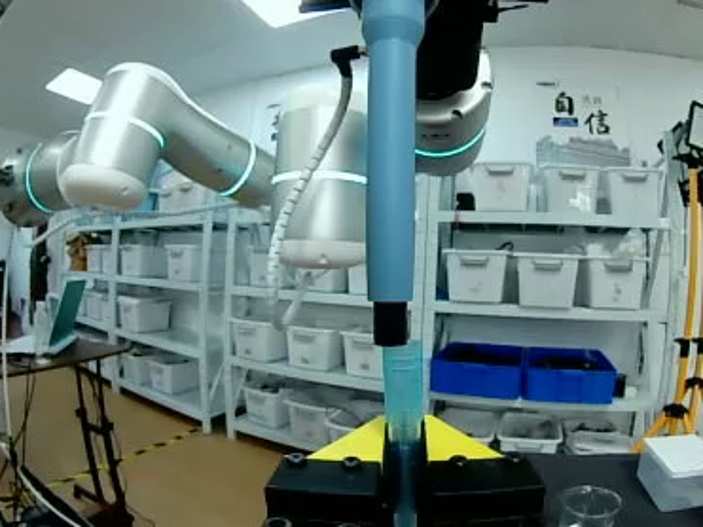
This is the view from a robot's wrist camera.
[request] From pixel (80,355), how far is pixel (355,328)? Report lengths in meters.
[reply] 1.56 metres
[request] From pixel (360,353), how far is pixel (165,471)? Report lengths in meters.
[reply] 1.25 metres
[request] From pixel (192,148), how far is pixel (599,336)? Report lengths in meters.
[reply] 2.22 metres
